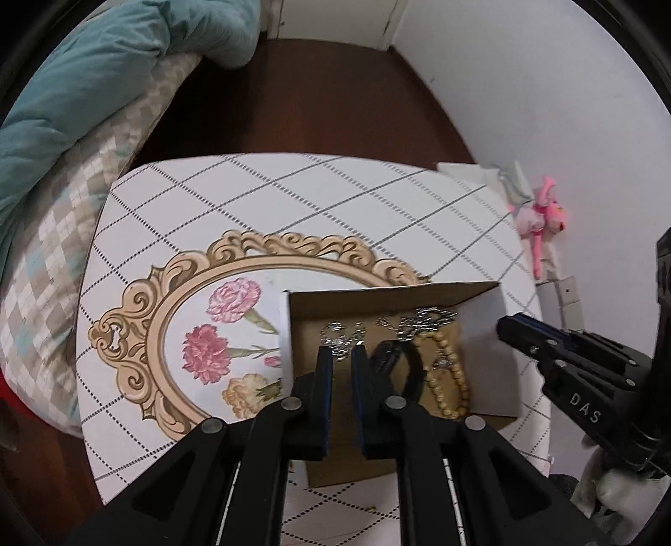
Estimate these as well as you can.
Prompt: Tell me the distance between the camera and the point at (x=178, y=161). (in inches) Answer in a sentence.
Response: Relative to the camera, the point at (x=178, y=161) sits at a depth of 9.2 inches.

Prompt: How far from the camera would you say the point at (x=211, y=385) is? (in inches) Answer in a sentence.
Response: The range from the camera to the point at (x=211, y=385) is 7.1 inches.

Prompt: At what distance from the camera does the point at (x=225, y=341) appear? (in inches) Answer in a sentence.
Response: The camera sees the point at (x=225, y=341) at a depth of 7.6 inches.

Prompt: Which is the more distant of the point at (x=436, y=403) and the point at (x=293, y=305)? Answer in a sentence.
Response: Of the point at (x=436, y=403) and the point at (x=293, y=305), the more distant from the viewpoint is the point at (x=436, y=403).

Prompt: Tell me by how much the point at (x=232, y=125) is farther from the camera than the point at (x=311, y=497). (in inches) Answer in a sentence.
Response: The point at (x=232, y=125) sits deeper in the scene than the point at (x=311, y=497), by 25.9 inches.

